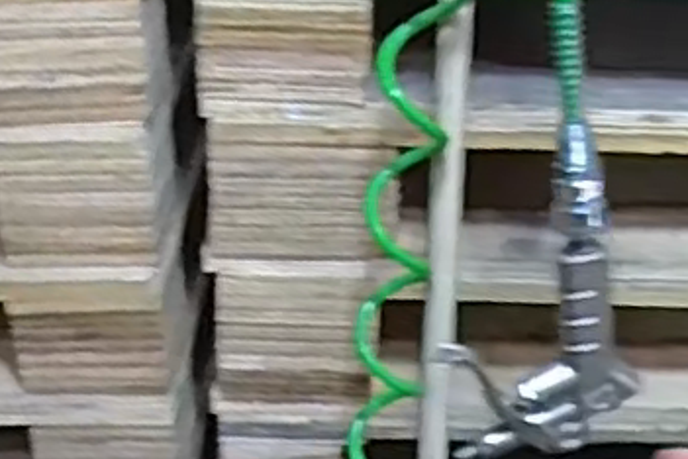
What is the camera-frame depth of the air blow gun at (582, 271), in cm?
55.3
